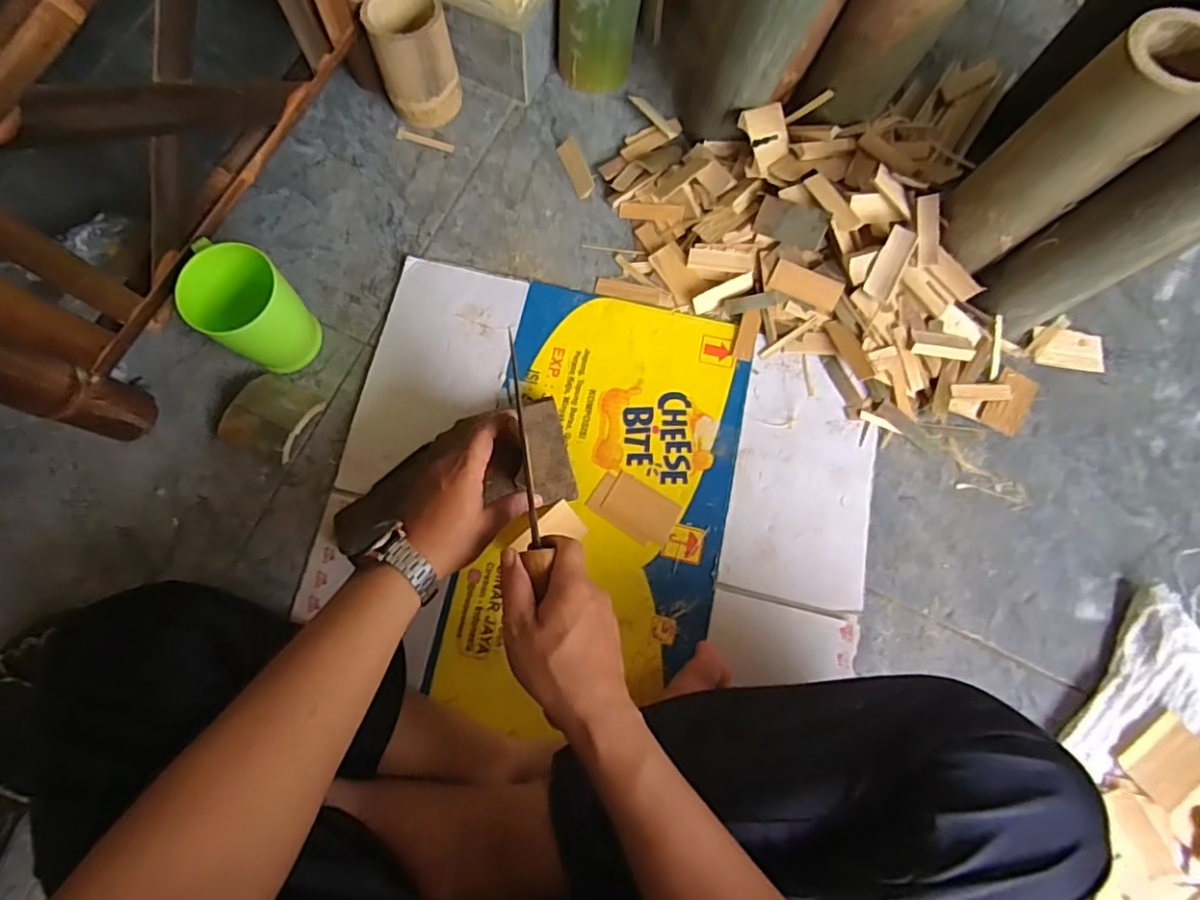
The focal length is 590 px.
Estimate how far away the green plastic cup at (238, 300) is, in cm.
58.9
